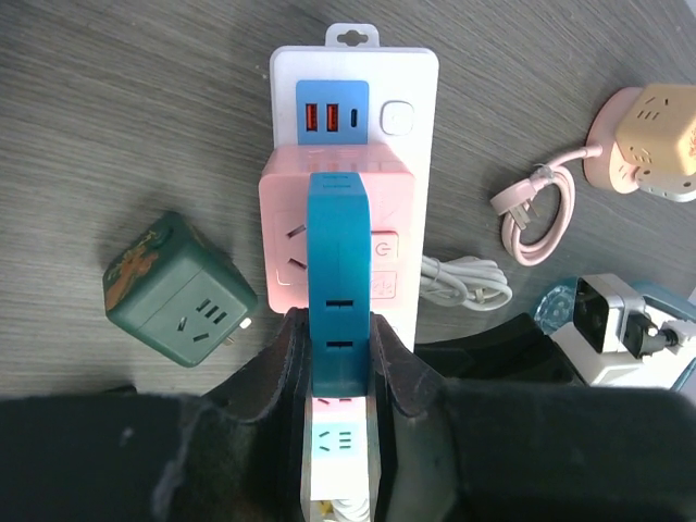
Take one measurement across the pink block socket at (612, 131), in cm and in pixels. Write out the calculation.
Actual span ~ 8.9 cm
Edge pixels: (610, 189), (614, 94)
Apparent span = sqrt((614 - 610)**2 + (189 - 94)**2) = 95 px
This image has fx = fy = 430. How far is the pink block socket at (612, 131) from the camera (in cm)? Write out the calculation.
Depth = focal length * actual span / apparent span = 430 * 8.9 / 95 = 40.3 cm
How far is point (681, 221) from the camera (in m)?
0.597
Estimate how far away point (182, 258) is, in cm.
20.8
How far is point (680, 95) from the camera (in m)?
0.352
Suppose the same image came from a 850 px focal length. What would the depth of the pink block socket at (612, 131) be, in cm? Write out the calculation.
Depth = focal length * actual span / apparent span = 850 * 8.9 / 95 = 79.6 cm
